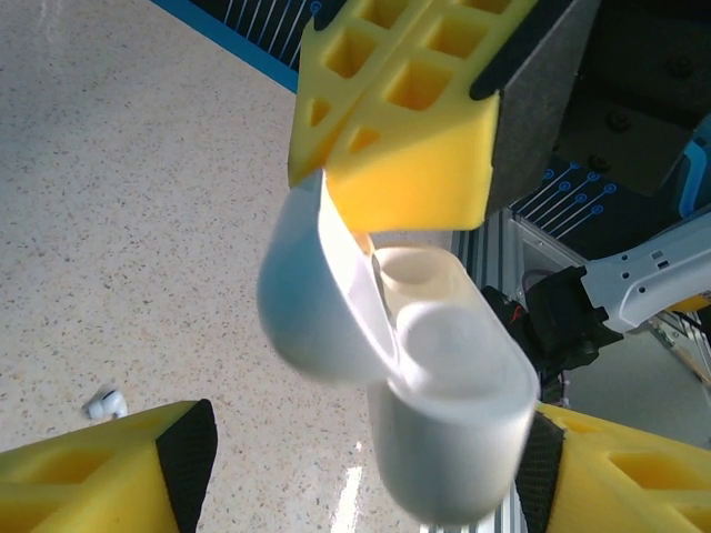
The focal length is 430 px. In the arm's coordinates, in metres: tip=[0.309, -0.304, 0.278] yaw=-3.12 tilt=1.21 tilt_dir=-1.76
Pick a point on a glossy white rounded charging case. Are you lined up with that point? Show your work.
Glossy white rounded charging case: at (413, 358)
Where the gripper would land if lowered straight down: (361, 424)
Gap right in the picture: about -0.003 m
Gap up in the picture: about 0.003 m
Picture right, in the arm's axes = (cos(yaw), sin(yaw)) = (cos(-3.12), sin(-3.12)) = (-1.000, -0.022)
Picture up, in the arm's axes = (-sin(yaw), cos(yaw)) = (0.022, -1.000)
Move = gap right * picture right + gap up * picture up = -0.003 * (-1.000, -0.022) + 0.003 * (0.022, -1.000) = (0.003, -0.003) m
Goal = tip + move = (0.309, -0.304) + (0.003, -0.003) = (0.312, -0.307) m
Distance to move = sqrt(0.003^2 + (-0.003)^2) = 0.004 m
Lined up (within 0.02 m)? 0.004 < 0.02, so yes
